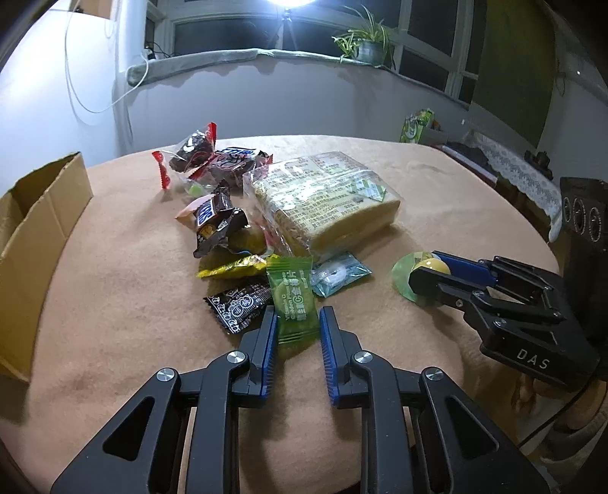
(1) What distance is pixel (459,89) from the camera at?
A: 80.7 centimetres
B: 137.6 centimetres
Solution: B
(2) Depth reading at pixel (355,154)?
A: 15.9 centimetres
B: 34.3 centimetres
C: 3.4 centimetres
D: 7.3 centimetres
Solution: B
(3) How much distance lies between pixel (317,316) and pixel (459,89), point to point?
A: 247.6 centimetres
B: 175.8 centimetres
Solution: A
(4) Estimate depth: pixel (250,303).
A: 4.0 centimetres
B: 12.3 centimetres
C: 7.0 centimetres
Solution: B
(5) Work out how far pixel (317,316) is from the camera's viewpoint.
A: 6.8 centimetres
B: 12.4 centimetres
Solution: B
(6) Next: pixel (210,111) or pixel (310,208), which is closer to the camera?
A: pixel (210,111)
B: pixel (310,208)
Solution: B
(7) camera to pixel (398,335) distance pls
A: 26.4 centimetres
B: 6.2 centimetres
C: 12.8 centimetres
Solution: C
